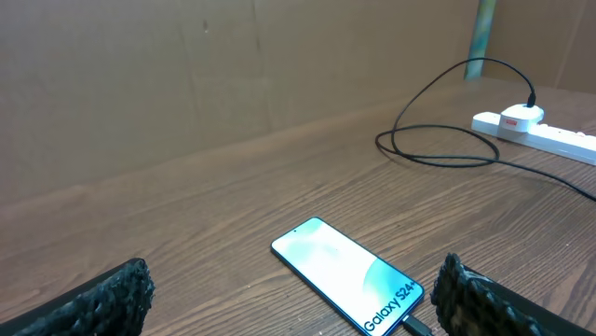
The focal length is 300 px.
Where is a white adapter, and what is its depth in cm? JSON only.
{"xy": [514, 126], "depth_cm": 51.9}
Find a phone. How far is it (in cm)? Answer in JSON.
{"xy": [373, 294], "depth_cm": 27.9}
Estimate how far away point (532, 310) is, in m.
0.064
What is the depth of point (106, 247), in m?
0.378
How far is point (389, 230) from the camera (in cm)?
36.7
